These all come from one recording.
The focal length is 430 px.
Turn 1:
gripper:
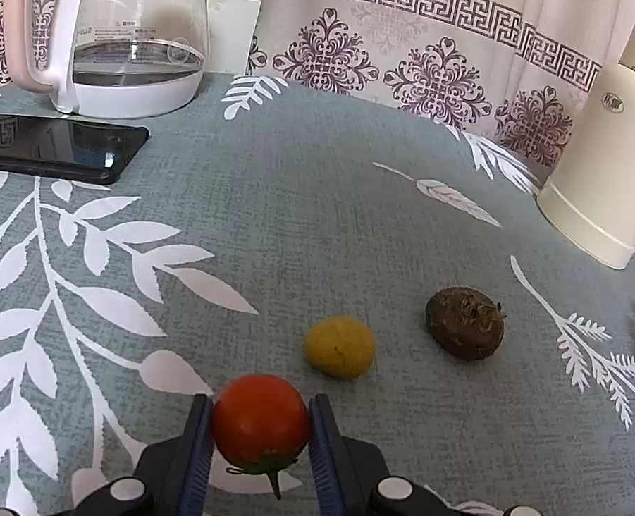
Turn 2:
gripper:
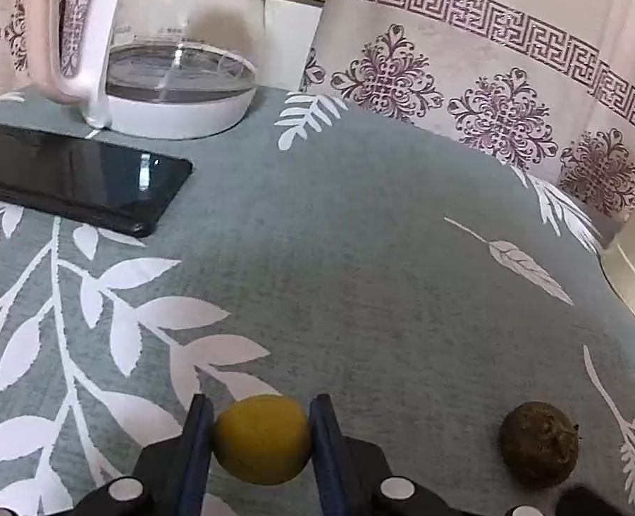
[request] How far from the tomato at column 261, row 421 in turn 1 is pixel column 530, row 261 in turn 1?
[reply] Looks like 26.2 cm.
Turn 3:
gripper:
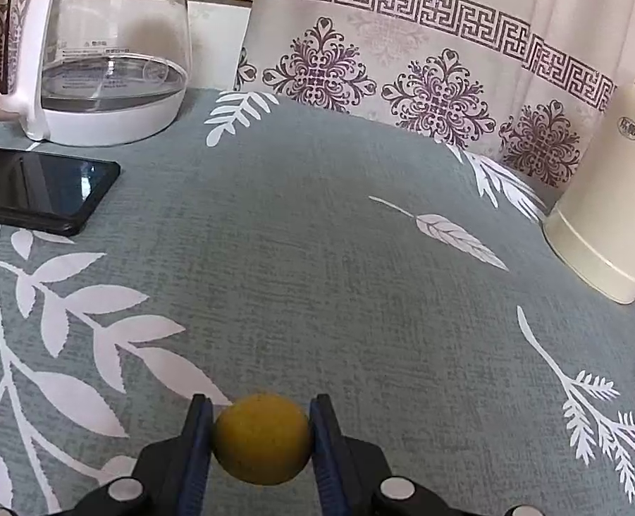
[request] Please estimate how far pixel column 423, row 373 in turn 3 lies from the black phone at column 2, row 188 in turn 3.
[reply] Around 26.1 cm.
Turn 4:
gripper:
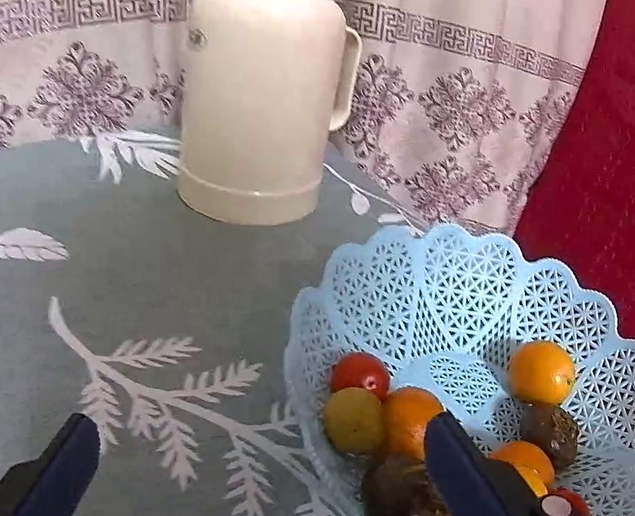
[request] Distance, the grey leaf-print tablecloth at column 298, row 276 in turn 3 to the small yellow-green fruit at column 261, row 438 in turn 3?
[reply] Somewhere around 13.1 cm.
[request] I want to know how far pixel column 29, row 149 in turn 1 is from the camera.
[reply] About 23.6 cm.
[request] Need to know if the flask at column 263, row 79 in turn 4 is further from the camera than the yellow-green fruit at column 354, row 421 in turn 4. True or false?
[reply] True
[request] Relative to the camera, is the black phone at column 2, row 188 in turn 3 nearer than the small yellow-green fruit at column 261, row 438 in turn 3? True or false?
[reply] False
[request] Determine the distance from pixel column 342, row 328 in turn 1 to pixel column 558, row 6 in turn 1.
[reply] That's roughly 60.2 cm.
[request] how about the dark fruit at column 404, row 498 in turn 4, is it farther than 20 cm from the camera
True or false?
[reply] False
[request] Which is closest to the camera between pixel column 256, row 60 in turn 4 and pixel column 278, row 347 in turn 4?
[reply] It's pixel column 278, row 347 in turn 4.
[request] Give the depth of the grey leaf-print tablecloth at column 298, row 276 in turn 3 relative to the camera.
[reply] Looks like 23.0 cm.
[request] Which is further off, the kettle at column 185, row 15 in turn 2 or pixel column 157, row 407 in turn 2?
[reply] The kettle at column 185, row 15 in turn 2 is deeper.
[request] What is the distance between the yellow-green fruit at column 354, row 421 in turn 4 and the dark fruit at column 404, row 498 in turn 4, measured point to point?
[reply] Roughly 3.9 cm.
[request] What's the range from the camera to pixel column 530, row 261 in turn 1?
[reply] Looks like 29.7 cm.
